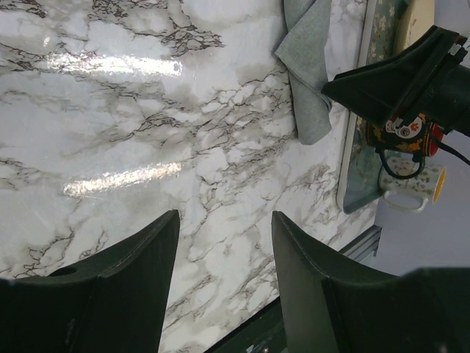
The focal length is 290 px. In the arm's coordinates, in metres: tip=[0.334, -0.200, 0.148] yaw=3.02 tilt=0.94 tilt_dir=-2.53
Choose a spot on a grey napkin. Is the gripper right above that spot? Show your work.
Grey napkin: at (301, 51)
Going straight down, the gripper lands at: (117, 170)
Gap right in the image: about 0.217 m
Gap up in the image: about 0.106 m
Image right, in the arm's axes = (cos(yaw), sin(yaw)) = (cos(3.02), sin(3.02)) = (-0.993, 0.121)
Image up, in the arm's axes = (-sin(yaw), cos(yaw)) = (-0.121, -0.993)
Move = gap right * image right + gap up * image up = 0.217 * (-0.993, 0.121) + 0.106 * (-0.121, -0.993) = (-0.228, -0.079) m
Target = tip + move = (0.334, -0.200) + (-0.228, -0.079) = (0.106, -0.279) m
Distance to move = sqrt((-0.228)^2 + (-0.079)^2) = 0.241 m
Lined up (within 0.02 m)? 0.241 >= 0.02, so no
